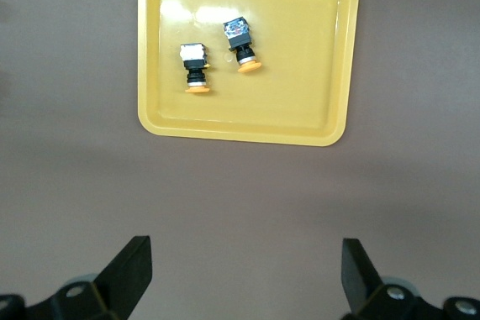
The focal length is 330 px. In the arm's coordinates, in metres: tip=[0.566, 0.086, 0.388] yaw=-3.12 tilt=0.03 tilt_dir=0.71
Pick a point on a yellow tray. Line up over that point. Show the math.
Yellow tray: pixel (327, 50)
Going straight down, the gripper lands at: (267, 132)
Offset right in the picture ≈ 0.099 m
Offset up in the picture ≈ 0.131 m
Picture right, in the arm's axes = (cos(yaw), sin(yaw)) = (cos(-3.12), sin(-3.12)) = (-1.000, -0.022)
Picture up, in the arm's axes = (-sin(yaw), cos(yaw)) = (0.022, -1.000)
Move = offset right · picture right + offset up · picture up = 0.099 · (-1.000, -0.022) + 0.131 · (0.022, -1.000) = (-0.096, -0.133) m
Target = tip + move = (0.566, 0.086) + (-0.096, -0.133) = (0.470, -0.047) m
Length of the move = √((-0.096)² + (-0.133)²) = 0.164 m
Lined up to begin with (within 0.02 m)? 0.164 ≥ 0.02, so no
